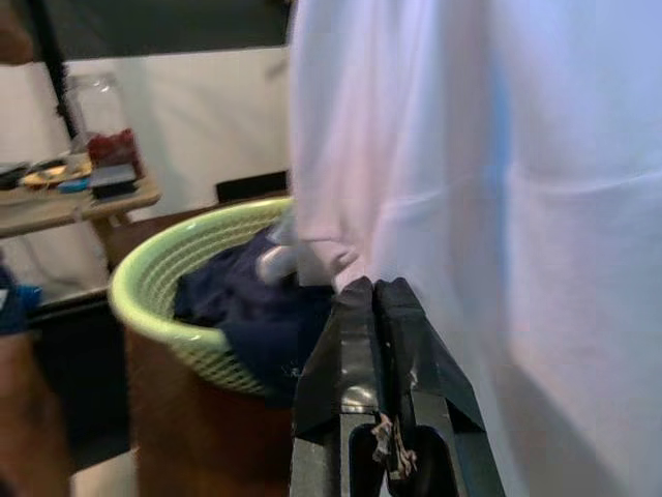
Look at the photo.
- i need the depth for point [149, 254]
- 15.7 inches
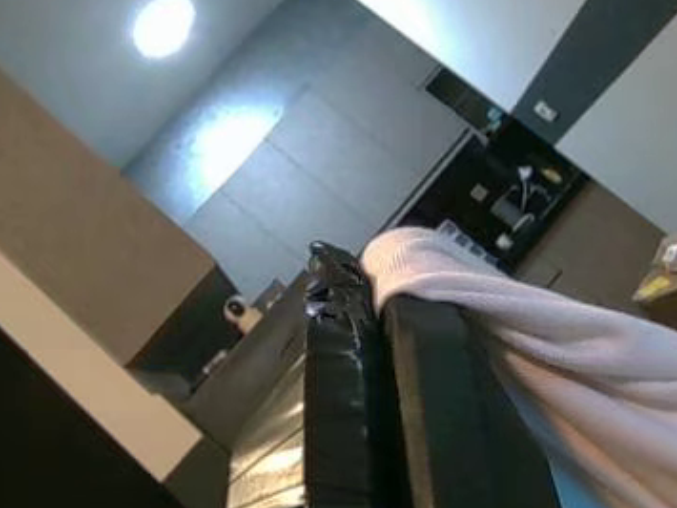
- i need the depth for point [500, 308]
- 4.1 inches
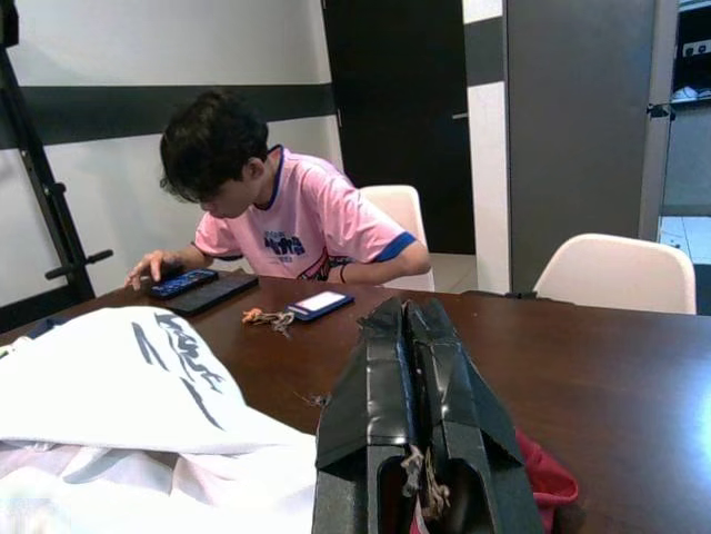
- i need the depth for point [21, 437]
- 9.4 inches
